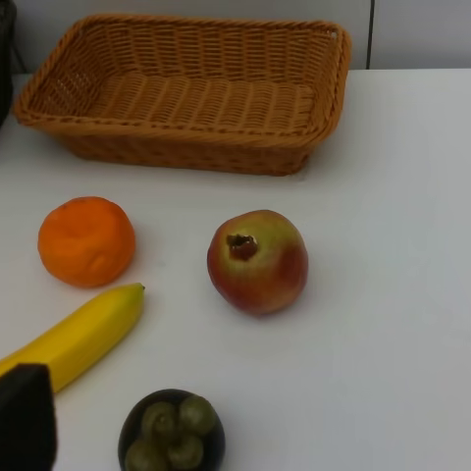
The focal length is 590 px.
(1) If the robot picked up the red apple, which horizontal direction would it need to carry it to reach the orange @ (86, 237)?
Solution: left
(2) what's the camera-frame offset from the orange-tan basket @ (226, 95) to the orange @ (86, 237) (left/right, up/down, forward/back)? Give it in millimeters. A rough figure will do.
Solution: left: 97 mm; down: 156 mm; back: 191 mm
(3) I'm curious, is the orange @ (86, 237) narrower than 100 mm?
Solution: yes
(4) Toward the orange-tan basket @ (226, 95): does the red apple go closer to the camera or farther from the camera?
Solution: farther
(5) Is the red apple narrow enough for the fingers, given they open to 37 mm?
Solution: no
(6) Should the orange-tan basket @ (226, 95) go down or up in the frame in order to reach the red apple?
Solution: down
